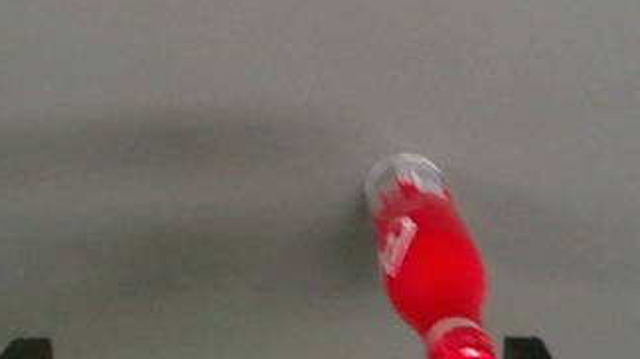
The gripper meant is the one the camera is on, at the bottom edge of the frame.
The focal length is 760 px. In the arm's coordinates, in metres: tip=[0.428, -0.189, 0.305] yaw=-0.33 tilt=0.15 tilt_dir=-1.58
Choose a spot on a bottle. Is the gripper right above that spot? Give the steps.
Bottle: pixel (429, 257)
Spot straight below the gripper: (277, 43)
Offset right in the image ≈ 0.069 m
Offset up in the image ≈ -0.078 m
Image right, in the arm's axes = (cos(yaw), sin(yaw)) = (cos(-0.33), sin(-0.33)) = (0.946, -0.324)
Image up, in the arm's axes = (-sin(yaw), cos(yaw)) = (0.324, 0.946)
Move = offset right * image right + offset up * image up = 0.069 * (0.946, -0.324) + (-0.078) * (0.324, 0.946) = (0.040, -0.096) m
New position = tip + move = (0.428, -0.189) + (0.040, -0.096) = (0.468, -0.285) m
Distance to move = sqrt(0.040^2 + (-0.096)^2) = 0.104 m
Lined up (within 0.02 m)? 0.104 >= 0.02, so no
